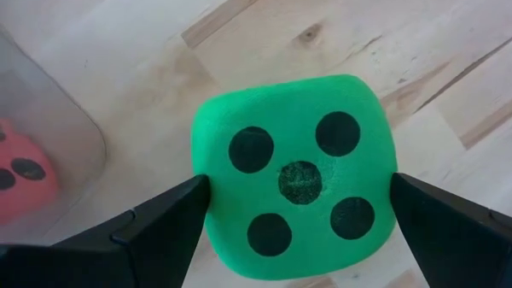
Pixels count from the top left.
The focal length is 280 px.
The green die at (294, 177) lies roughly 0.5cm from the fingertips.
